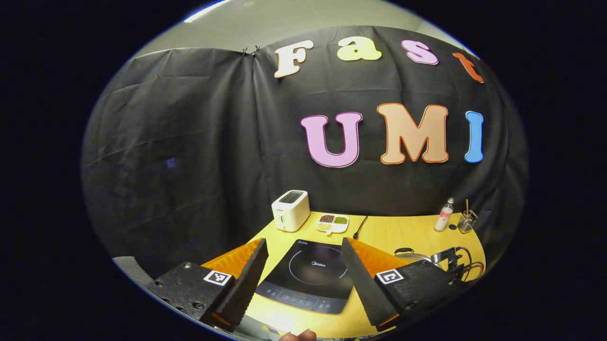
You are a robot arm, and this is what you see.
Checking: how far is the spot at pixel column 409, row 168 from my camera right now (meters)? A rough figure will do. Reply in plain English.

0.62 m from the camera.

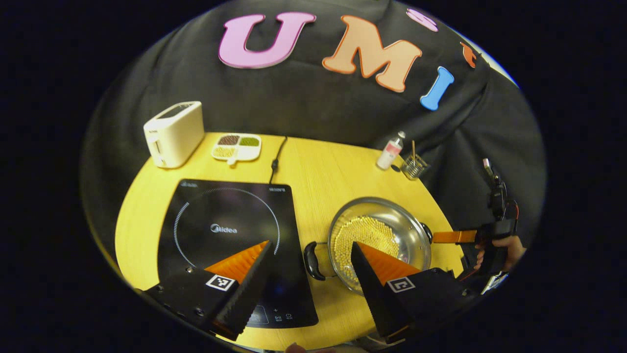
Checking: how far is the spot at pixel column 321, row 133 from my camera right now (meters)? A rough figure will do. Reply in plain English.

0.66 m from the camera.

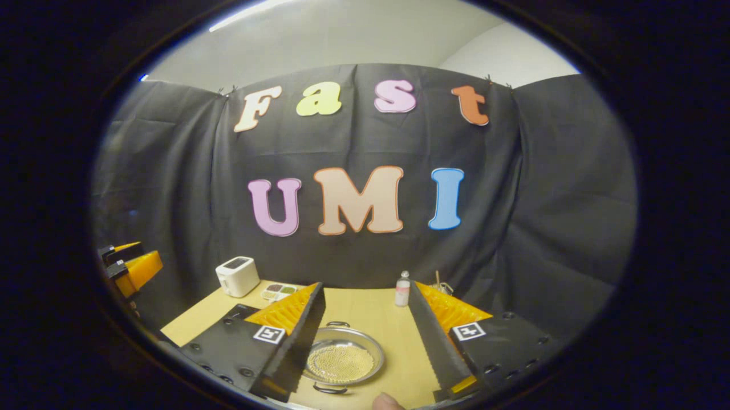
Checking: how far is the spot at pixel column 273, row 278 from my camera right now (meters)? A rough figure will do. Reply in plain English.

0.84 m from the camera.

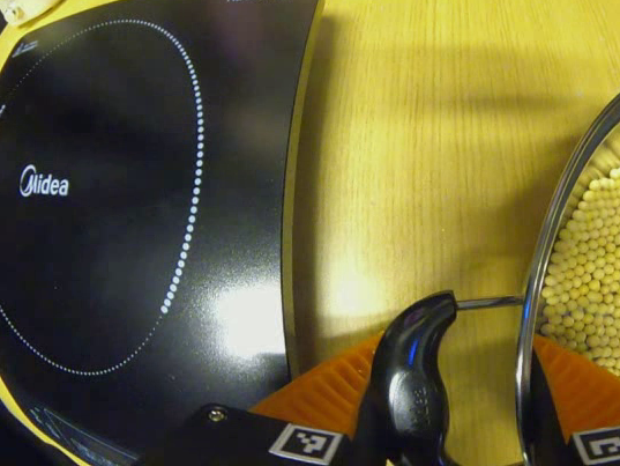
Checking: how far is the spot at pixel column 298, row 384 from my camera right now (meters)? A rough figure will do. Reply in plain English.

0.11 m from the camera.

